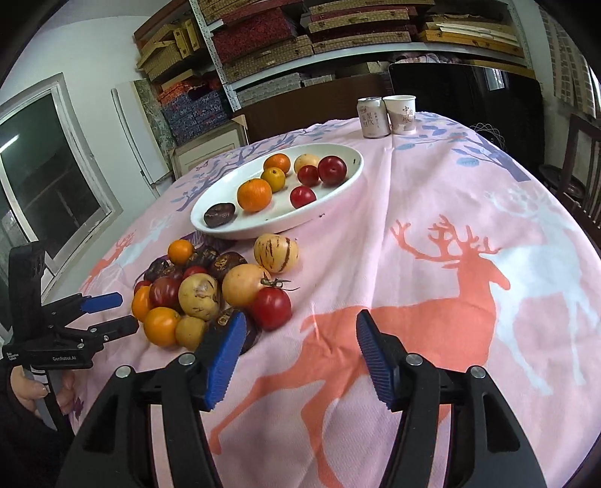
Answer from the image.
the striped yellow melon @ (276,252) grasp width: 4.0 cm.
distant one of the stemmed tomato @ (271,308), the striped yellow melon @ (276,252): The striped yellow melon.
Euclidean distance the stemmed tomato @ (271,308) to the striped yellow melon @ (276,252): 5.1 cm.
